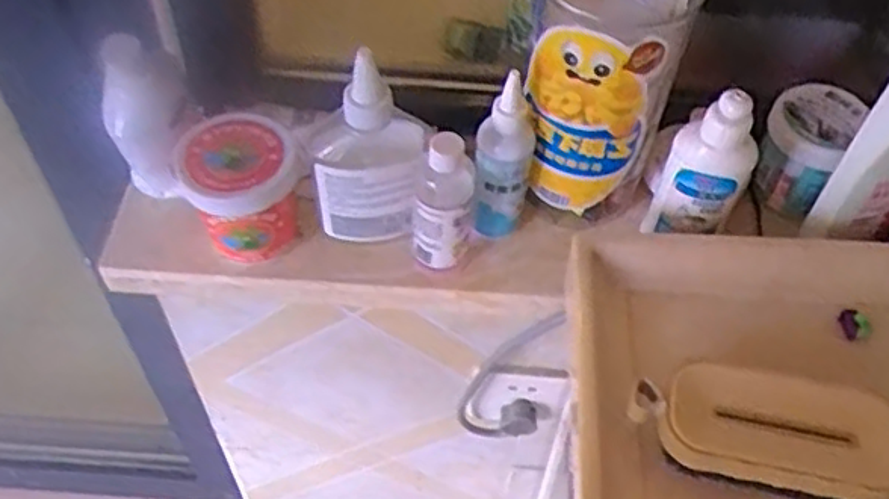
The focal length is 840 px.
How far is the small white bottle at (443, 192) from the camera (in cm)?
56.2
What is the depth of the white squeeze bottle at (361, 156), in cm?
55.8
